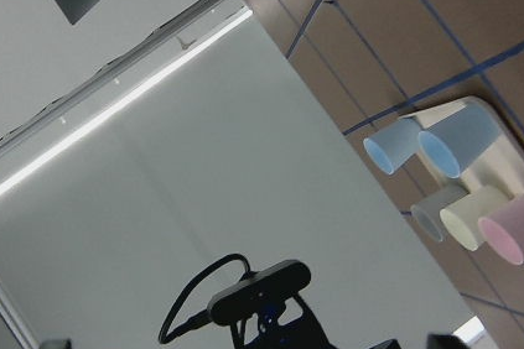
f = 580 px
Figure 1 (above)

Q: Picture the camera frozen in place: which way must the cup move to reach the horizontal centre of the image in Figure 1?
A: Left
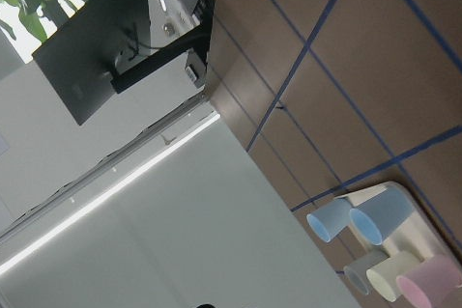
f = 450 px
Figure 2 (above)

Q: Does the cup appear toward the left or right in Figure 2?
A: Right
